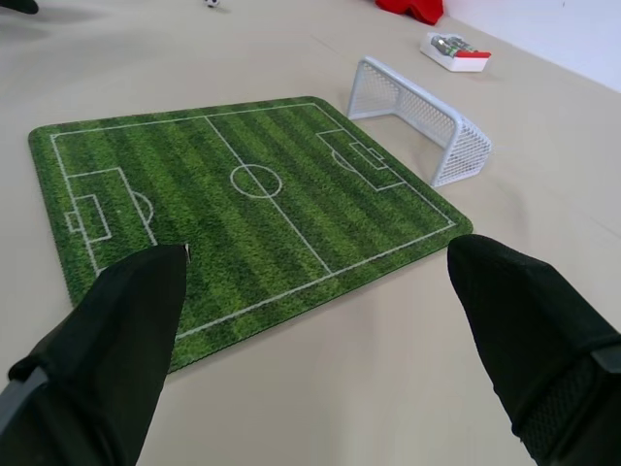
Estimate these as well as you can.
Question: Does the mat seen at column 243, row 195 fall at a range of less than 9.5 cm from the camera?
Answer: no

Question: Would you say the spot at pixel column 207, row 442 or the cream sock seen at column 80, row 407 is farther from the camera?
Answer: This photo doesn't show any cream sock.

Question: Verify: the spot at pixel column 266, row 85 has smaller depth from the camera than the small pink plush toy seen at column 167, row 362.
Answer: This image doesn't seem to have a small pink plush toy in it.

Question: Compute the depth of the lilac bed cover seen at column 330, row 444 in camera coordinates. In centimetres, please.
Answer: I can't find the lilac bed cover in this picture.

